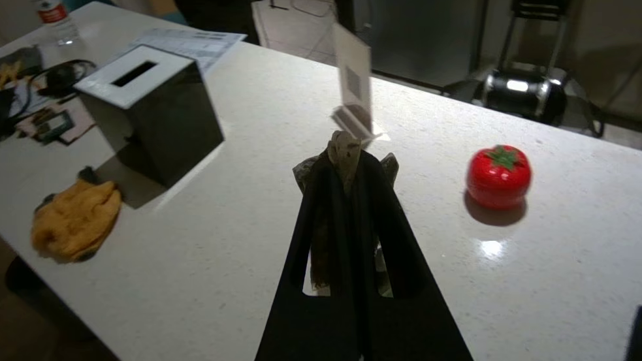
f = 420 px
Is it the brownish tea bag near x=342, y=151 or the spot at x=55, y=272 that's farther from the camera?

The spot at x=55, y=272.

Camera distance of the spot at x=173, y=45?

99.7cm.

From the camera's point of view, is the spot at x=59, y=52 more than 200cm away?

No.

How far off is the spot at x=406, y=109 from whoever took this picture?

70.3cm.

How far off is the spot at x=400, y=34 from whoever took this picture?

189.9cm.

